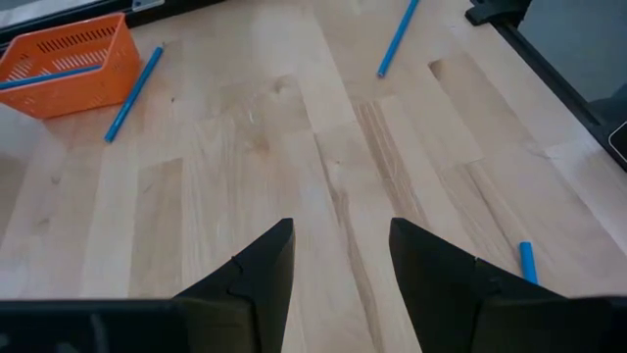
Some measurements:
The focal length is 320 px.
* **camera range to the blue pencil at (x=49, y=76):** 37 cm
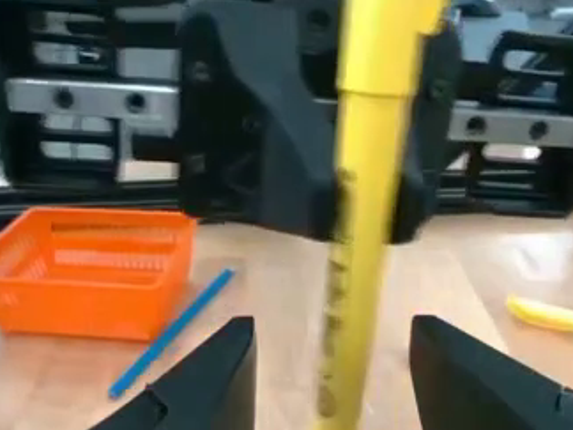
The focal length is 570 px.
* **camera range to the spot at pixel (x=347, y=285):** 10 cm
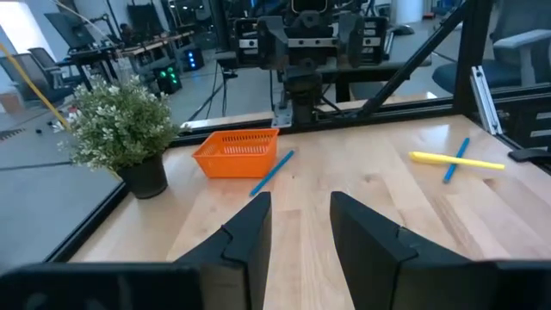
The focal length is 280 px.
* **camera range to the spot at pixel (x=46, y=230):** 197 cm
